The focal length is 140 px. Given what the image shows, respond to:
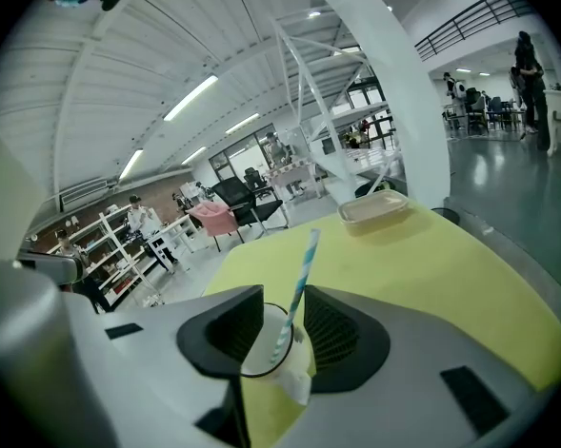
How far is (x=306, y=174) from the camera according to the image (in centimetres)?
251.3

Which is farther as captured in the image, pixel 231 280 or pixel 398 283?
pixel 231 280

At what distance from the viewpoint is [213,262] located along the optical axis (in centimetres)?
208.5

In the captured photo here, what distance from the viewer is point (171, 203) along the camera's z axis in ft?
15.754

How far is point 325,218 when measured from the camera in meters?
0.448

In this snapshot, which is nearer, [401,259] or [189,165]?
[401,259]

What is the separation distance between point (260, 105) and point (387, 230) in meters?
4.946

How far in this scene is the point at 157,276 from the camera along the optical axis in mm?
2580

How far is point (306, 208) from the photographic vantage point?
242.9 cm

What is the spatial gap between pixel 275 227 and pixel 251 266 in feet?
5.981

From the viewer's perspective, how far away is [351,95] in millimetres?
4003

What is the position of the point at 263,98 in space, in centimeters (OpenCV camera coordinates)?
(-50.5, -358.3, 325.1)

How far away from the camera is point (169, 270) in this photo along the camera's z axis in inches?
99.90

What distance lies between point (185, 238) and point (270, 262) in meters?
3.315

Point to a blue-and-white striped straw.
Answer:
(299, 288)

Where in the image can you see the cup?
(263, 353)

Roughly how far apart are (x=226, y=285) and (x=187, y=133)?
4810 millimetres

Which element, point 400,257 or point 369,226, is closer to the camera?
point 400,257

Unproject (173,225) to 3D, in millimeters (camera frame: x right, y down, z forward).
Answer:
(-1847, 55, 2171)
